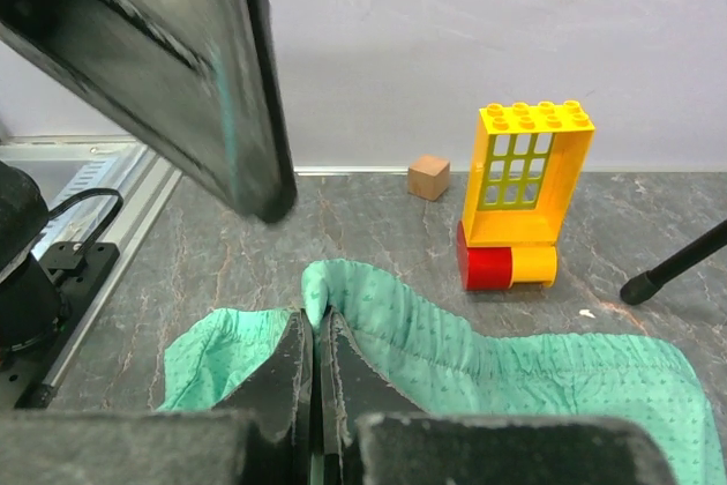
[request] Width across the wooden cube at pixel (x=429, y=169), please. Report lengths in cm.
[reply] 3.9 cm
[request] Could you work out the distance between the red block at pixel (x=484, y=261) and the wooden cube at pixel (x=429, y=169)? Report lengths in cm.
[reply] 13.4 cm
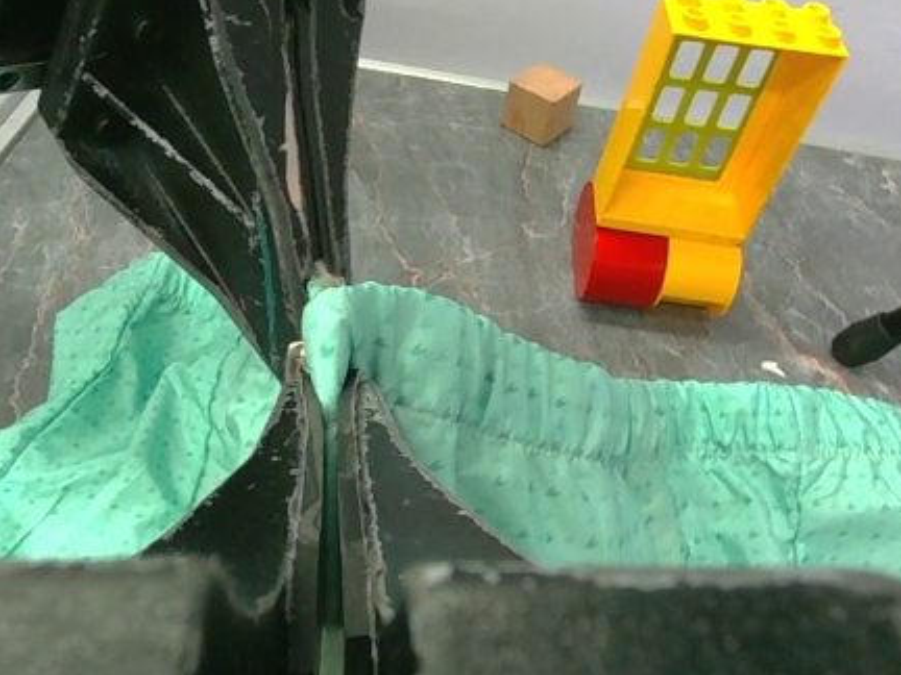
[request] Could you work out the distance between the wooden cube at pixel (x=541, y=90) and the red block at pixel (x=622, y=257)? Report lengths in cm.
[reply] 13.5 cm
